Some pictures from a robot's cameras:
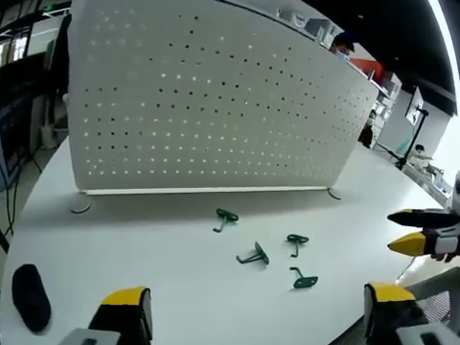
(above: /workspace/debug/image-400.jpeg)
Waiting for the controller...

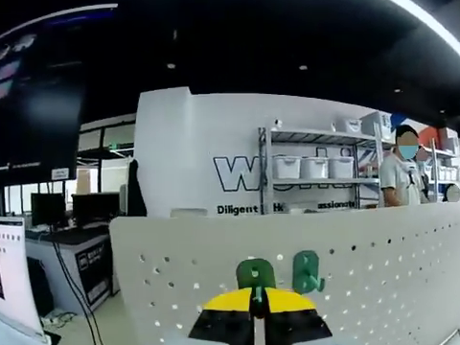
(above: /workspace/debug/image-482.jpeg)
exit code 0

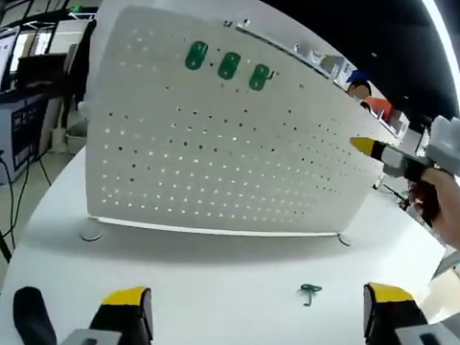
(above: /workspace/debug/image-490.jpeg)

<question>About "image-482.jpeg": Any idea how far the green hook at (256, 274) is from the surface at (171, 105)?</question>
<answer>around 291.2 cm</answer>
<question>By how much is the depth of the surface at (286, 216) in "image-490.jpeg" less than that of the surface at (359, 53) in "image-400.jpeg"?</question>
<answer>258.6 cm</answer>
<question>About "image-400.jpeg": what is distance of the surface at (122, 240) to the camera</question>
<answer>around 28.0 cm</answer>
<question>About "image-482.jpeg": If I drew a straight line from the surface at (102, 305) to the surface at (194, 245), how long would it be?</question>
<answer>around 240.6 cm</answer>
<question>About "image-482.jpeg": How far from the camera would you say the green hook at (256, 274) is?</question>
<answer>around 11.6 cm</answer>
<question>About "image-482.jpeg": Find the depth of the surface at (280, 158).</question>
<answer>around 209.3 cm</answer>
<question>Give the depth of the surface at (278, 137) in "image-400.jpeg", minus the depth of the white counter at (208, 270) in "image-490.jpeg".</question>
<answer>11.0 cm</answer>
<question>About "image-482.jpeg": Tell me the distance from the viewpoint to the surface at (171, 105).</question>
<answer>around 270.2 cm</answer>
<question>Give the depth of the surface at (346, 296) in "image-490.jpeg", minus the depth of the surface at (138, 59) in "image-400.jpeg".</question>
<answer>6.9 cm</answer>
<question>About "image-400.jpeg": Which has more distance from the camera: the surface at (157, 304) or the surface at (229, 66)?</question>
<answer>the surface at (229, 66)</answer>
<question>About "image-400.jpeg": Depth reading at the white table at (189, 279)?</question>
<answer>around 25.6 cm</answer>
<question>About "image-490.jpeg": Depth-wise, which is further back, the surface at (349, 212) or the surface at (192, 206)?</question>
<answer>the surface at (349, 212)</answer>
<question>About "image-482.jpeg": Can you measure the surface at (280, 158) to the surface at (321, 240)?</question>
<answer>around 199.0 cm</answer>
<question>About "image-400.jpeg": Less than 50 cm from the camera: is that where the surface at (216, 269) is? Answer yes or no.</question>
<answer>yes</answer>
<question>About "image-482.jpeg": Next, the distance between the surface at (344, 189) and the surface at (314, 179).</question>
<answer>around 101.8 cm</answer>
